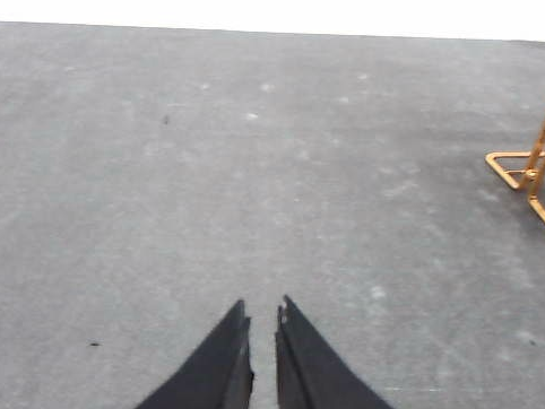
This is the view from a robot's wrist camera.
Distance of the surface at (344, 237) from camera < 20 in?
yep
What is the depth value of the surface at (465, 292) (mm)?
Roughly 297 mm from the viewpoint.
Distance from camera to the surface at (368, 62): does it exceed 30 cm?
yep
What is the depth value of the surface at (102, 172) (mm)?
The depth is 378 mm.
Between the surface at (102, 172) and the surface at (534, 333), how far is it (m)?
About 0.30 m, straight-line.
